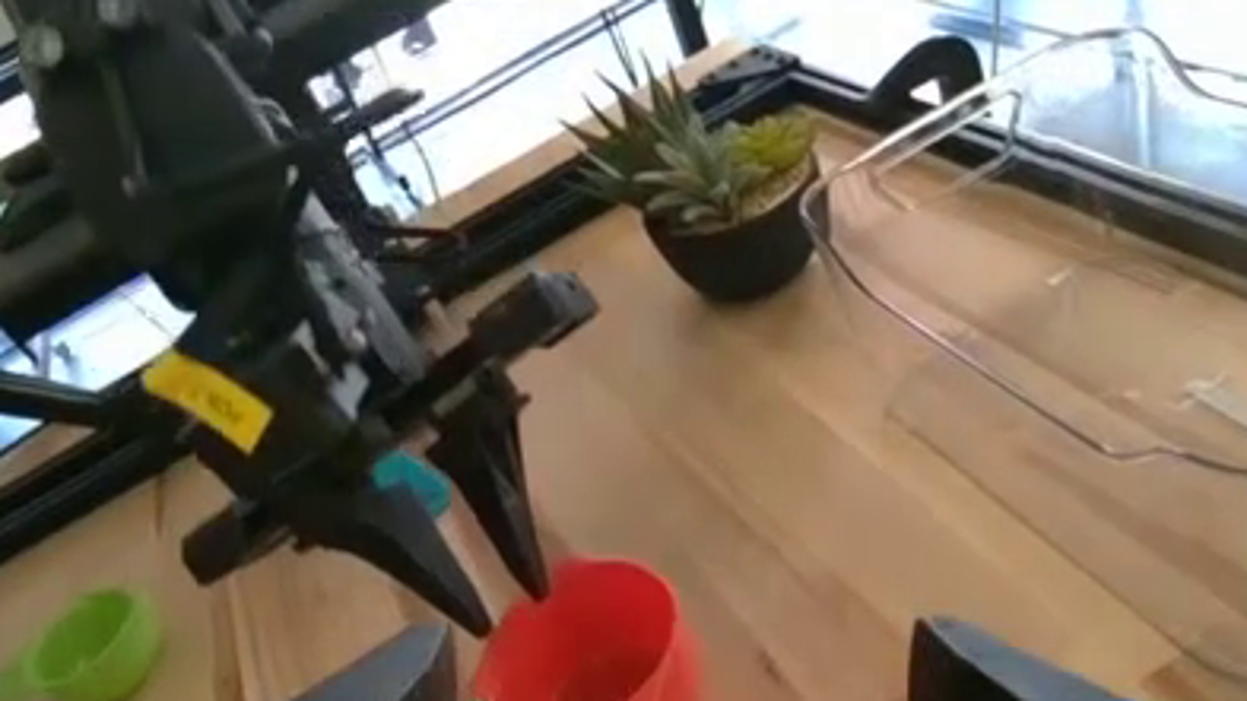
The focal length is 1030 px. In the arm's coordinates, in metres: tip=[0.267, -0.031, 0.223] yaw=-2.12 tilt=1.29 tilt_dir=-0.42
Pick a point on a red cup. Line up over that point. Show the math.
Red cup: pixel (585, 674)
Going straight down, the gripper lands: below the picture
Error right in the picture ≈ -0.103 m
Error up in the picture ≈ 0.202 m
Picture right, in the arm's axes = (cos(yaw), sin(yaw)) = (cos(-2.12), sin(-2.12)) = (-0.522, -0.853)
Picture up, in the arm's axes = (-sin(yaw), cos(yaw)) = (0.853, -0.522)
Move = error right · picture right + error up · picture up = -0.103 · (-0.522, -0.853) + 0.202 · (0.853, -0.522) = (0.226, -0.018) m
New position = tip + move = (0.267, -0.031) + (0.226, -0.018) = (0.493, -0.049) m
Length of the move = √(0.226² + (-0.018)²) = 0.227 m
Lined up before the move (within 0.02 m)? 0.227 ≥ 0.02, so no
